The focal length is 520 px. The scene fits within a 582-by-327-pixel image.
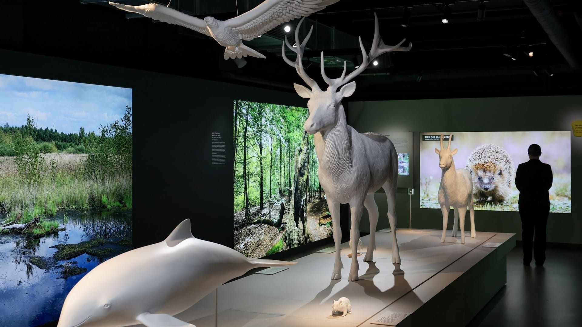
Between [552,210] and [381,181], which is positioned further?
[552,210]

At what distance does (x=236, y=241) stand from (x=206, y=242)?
490 centimetres

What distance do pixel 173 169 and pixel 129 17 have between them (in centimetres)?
171

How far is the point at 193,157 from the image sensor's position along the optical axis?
20.6ft

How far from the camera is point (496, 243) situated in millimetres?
6168

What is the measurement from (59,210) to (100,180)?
0.51 meters

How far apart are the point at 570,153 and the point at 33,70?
829 cm

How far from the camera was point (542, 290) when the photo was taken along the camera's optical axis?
20.5ft

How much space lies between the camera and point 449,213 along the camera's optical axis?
9734mm

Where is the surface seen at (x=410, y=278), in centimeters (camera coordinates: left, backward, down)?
(-101, -444, 98)

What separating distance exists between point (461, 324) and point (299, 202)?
4.30 m

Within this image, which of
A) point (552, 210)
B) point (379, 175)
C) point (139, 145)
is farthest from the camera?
point (552, 210)

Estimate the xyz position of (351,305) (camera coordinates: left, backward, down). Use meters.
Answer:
(-0.41, -3.56, 0.97)

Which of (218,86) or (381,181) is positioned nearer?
(381,181)

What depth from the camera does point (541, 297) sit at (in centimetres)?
595

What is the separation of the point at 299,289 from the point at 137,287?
217cm

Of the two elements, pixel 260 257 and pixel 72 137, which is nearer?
pixel 72 137

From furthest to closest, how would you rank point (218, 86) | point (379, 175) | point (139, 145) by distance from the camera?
point (218, 86) → point (139, 145) → point (379, 175)

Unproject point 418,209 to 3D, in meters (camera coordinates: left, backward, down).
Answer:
(-2.41, -9.88, 0.86)

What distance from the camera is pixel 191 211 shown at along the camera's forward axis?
6250 mm

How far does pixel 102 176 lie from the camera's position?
509cm

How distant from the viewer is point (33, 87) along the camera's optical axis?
4.46 m

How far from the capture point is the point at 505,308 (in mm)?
5574
